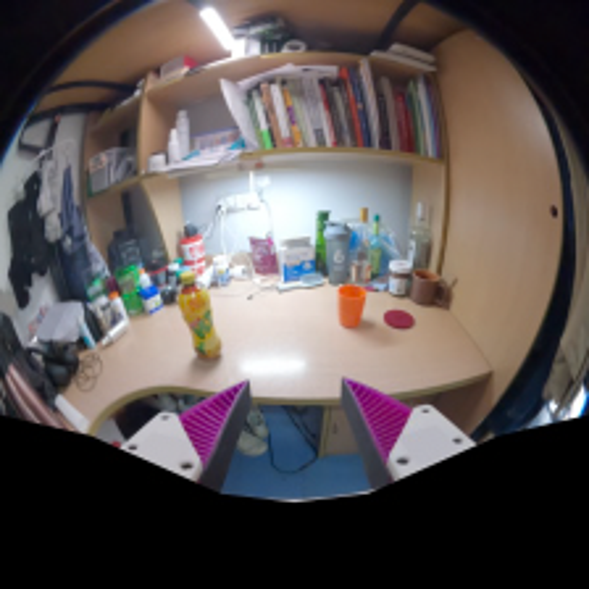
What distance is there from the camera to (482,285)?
0.458 meters

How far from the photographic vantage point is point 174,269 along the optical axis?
77.5cm

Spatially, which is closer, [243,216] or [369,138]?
[369,138]

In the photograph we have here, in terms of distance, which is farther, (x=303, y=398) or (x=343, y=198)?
(x=343, y=198)

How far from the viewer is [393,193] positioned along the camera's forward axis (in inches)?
36.17

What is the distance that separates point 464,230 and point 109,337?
1.112 metres

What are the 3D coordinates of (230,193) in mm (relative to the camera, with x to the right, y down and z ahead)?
(-295, -448, 932)

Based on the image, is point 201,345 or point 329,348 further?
point 329,348

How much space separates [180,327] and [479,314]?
0.860 meters

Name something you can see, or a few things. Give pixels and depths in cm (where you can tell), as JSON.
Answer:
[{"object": "lamp", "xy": [219, 30]}, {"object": "wooden desk", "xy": [277, 356], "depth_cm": 51.4}, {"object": "red coaster", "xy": [400, 319], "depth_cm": 60.6}]

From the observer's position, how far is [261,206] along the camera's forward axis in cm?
97.4

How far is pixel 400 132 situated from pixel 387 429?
2.576 ft

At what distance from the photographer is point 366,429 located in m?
0.089

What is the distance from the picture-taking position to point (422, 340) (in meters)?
0.526

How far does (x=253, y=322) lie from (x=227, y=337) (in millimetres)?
95

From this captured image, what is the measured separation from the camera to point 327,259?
80.1 cm

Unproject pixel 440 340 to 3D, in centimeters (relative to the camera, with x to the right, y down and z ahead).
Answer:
(38.7, 12.7, 51.8)

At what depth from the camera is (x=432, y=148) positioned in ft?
1.654
